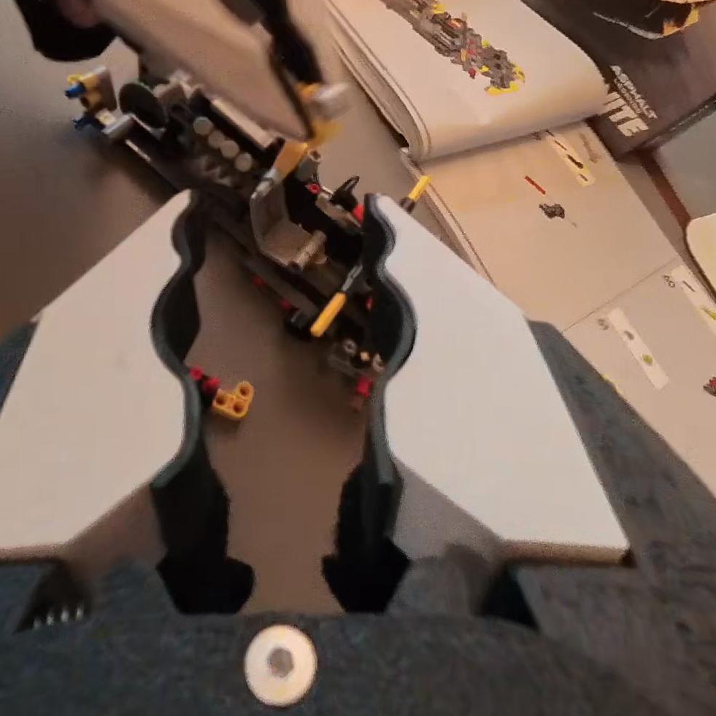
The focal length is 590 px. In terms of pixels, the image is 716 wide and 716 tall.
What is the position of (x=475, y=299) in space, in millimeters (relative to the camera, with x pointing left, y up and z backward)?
(-19, 11, -100)

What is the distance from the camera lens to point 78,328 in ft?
0.288

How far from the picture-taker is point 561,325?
0.368m

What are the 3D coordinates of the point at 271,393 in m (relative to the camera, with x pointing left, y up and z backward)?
(0.040, -0.014, -0.266)

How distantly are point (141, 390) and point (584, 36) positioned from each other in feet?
1.576

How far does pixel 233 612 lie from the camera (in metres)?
0.232

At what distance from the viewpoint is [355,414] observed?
28.4 cm

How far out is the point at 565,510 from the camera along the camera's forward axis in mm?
73

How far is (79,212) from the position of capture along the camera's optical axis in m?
0.244

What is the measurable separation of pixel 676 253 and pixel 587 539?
444 mm

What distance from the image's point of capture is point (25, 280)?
0.738 feet

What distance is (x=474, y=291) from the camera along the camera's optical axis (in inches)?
4.04

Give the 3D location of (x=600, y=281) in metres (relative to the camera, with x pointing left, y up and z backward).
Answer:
(-0.154, 0.053, -0.398)

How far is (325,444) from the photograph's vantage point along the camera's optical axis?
0.891 ft
